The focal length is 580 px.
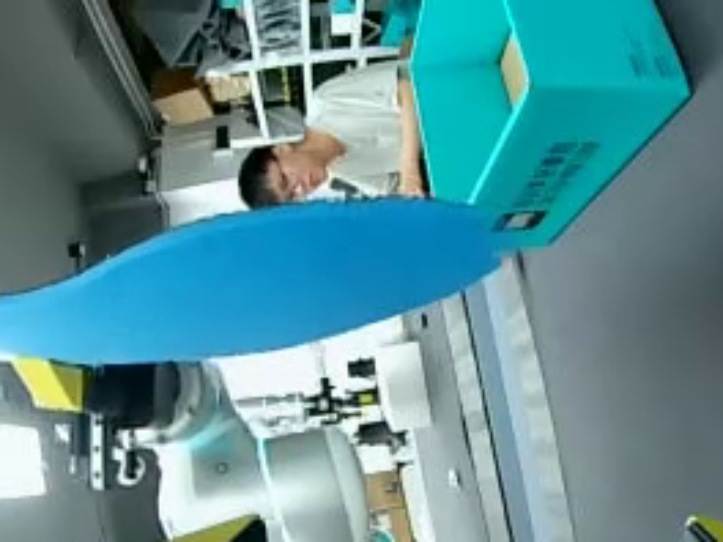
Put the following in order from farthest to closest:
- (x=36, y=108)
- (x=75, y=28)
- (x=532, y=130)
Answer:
(x=36, y=108) → (x=75, y=28) → (x=532, y=130)

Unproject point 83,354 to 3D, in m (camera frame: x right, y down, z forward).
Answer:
(-0.114, 0.031, 0.212)

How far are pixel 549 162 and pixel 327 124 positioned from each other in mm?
1276

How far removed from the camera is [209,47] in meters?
3.744

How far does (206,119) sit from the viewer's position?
5.225m

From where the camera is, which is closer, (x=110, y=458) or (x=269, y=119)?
(x=110, y=458)

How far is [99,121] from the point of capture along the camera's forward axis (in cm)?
448.6

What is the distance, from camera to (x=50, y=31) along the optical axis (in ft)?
10.993

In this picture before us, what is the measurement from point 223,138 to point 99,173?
1.276 metres

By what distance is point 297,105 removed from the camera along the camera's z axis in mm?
4884

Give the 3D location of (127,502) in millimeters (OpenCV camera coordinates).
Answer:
(-2169, 1960, 4540)

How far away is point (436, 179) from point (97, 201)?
5.143 meters

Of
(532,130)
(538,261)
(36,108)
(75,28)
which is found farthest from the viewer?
(36,108)

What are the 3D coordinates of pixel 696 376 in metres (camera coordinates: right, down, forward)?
(0.279, 0.087, 0.417)

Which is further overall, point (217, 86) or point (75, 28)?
point (217, 86)

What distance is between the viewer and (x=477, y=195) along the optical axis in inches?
21.22

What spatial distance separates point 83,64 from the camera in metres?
3.874

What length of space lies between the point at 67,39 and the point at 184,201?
6.411 feet

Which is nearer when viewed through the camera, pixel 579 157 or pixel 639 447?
pixel 579 157

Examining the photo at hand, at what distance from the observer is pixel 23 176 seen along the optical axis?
3.966 metres

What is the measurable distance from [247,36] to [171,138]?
1.854 meters

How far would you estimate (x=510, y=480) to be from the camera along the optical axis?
1.165 meters

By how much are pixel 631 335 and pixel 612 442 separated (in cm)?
14.7
